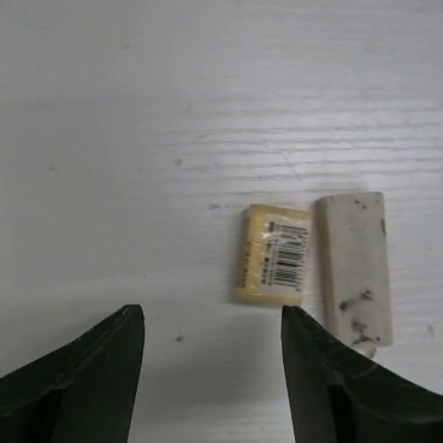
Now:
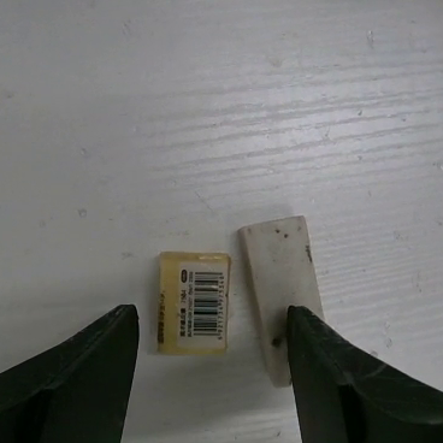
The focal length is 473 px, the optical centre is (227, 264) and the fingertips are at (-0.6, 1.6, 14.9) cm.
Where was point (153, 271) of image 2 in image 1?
[241, 222]
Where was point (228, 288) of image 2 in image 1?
[309, 245]
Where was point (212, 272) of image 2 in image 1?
[297, 227]
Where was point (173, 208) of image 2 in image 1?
[263, 169]
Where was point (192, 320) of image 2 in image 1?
[273, 270]
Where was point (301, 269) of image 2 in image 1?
[374, 240]
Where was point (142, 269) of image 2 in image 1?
[229, 220]
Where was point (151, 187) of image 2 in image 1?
[245, 146]
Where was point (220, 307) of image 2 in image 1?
[301, 261]
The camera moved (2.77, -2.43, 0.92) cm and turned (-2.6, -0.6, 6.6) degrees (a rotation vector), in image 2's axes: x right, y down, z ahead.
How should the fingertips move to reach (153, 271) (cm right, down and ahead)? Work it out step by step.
Match in image 1: (241, 222)
Lens distortion: small
With the camera's turn undone = (241, 222) rotated by (2.6, 0.6, -6.6) degrees = (240, 199)
Shift in x = 240 - 153 = 87 px
Pixels from centre = 240 - 227 = 13 px
Depth = (focal length · move right - pixels from centre · move ahead) / shift = (473 · 2.77 - 13 · 0.92) / 87 = (1310.21 - 11.96) / 87 = 1298.25 / 87 = 14.9 cm
Right of the camera = (x - centre x) · depth / focal length = (153 - 227) · 14.9 / 473 = -2.3 cm
Down from the camera = (y - centre y) · depth / focal length = (271 - 264) · 14.9 / 473 = 0.2 cm
From the fingertips = (right, down, depth) - fingertips = (-2.3, 0.2, 14.9) - (-0.6, 1.6, 14.9) = (-1.7, -1.4, 0.0) cm
Would closing now pinch that exact spot? maybe
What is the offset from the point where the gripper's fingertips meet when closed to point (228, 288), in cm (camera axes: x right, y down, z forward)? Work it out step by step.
Match in image 1: (309, 245)
Lens distortion: small
With the camera's turn undone = (309, 245) rotated by (2.6, 0.6, -6.6) degrees = (310, 214)
Shift in x = 310 - 228 = 82 px
Pixels from centre = 310 - 227 = 83 px
Depth = (focal length · move right - pixels from centre · move ahead) / shift = (473 · 2.77 - 83 · 0.92) / 82 = (1310.21 - 76.36) / 82 = 1233.85 / 82 = 15.0 cm
Right of the camera = (x - centre x) · depth / focal length = (228 - 227) · 15.0 / 473 = 0.0 cm
Down from the camera = (y - centre y) · depth / focal length = (288 - 264) · 15.0 / 473 = 0.8 cm
From the fingertips = (right, down, depth) - fingertips = (0.0, 0.8, 15.0) - (-0.6, 1.6, 14.9) = (0.6, -0.8, 0.1) cm
Would closing now pinch that exact spot? maybe
